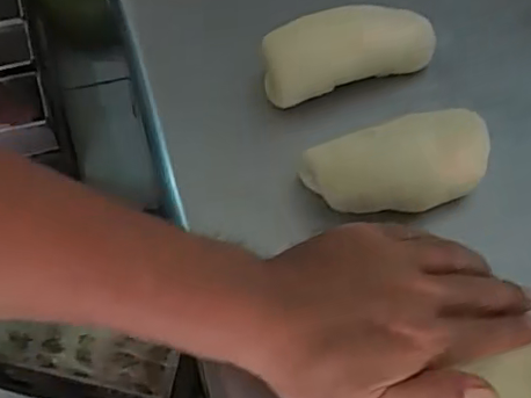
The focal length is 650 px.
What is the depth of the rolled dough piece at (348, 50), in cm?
47.0
